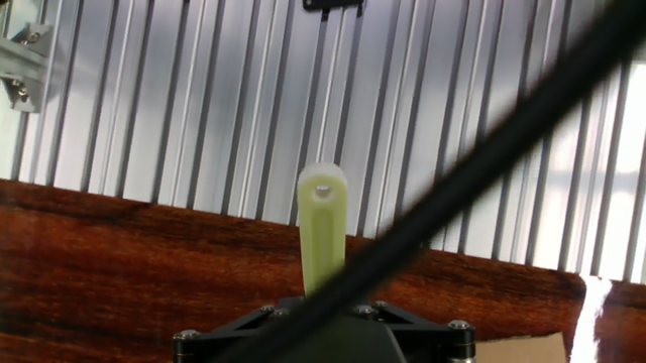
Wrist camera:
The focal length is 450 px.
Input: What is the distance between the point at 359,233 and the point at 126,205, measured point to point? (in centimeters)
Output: 26.7 cm
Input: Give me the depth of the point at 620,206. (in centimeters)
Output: 53.2 cm
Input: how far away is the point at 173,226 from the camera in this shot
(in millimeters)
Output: 519 mm
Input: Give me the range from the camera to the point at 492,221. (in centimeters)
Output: 53.0 cm
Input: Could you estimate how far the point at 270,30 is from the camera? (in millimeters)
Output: 524 mm
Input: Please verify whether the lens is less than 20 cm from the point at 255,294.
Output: nope
